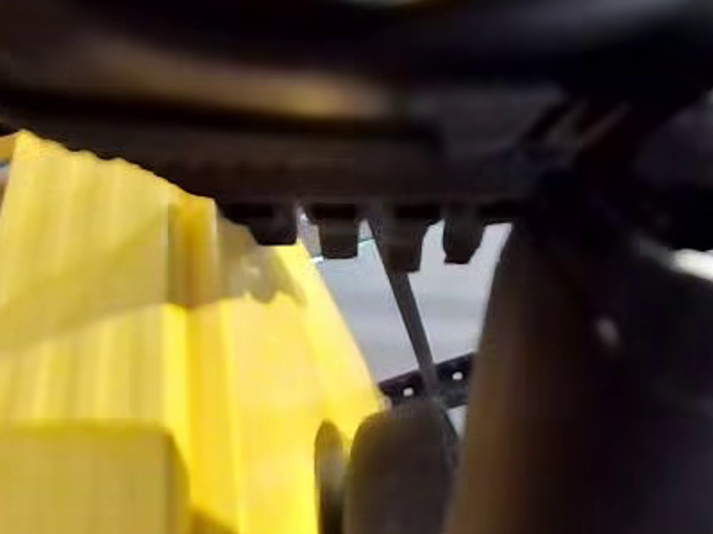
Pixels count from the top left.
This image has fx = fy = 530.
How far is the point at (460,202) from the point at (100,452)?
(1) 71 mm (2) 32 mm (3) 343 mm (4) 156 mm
(1)
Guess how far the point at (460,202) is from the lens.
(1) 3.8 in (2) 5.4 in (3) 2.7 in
(3)
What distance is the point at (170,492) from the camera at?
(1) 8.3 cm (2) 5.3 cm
(1)
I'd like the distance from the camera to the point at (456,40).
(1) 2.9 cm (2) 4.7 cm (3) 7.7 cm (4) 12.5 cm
(2)
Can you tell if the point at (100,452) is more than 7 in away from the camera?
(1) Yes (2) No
(2)
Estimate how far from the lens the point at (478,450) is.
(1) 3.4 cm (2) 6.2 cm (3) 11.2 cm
(2)
